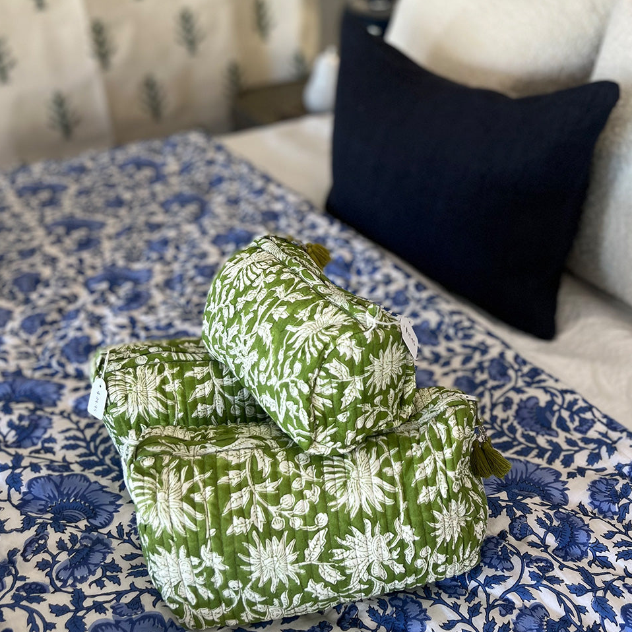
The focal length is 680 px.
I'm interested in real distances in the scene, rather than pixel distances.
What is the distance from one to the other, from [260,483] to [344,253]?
601mm

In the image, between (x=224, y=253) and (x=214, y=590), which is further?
(x=224, y=253)

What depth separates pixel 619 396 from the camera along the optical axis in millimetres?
912

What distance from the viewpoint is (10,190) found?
1.44m

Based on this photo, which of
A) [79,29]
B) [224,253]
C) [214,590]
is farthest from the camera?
[79,29]

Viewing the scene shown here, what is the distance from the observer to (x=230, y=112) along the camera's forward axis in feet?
7.71

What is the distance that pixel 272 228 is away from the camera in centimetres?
127

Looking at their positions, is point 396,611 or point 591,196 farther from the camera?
point 591,196

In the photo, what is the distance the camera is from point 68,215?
136cm

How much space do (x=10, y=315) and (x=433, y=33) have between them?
0.93 meters

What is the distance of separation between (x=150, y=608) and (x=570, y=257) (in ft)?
2.69

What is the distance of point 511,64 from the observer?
1.15 m

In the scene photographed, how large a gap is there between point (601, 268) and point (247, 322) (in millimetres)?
646

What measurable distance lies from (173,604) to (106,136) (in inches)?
71.0

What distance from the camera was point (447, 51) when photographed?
1263mm

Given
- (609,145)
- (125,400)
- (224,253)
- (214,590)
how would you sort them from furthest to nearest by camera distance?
(224,253), (609,145), (125,400), (214,590)

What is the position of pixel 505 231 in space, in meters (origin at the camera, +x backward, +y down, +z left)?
(-0.97, -0.12, -0.27)

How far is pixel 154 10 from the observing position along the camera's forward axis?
2.02m

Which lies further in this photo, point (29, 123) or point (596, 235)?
point (29, 123)

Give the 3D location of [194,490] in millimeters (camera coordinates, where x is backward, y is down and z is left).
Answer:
(-597, 154, 107)

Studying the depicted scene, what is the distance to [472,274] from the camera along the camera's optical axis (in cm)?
103

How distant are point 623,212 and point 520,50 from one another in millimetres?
350

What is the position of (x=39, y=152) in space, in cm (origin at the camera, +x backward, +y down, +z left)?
(-205, -50, 84)
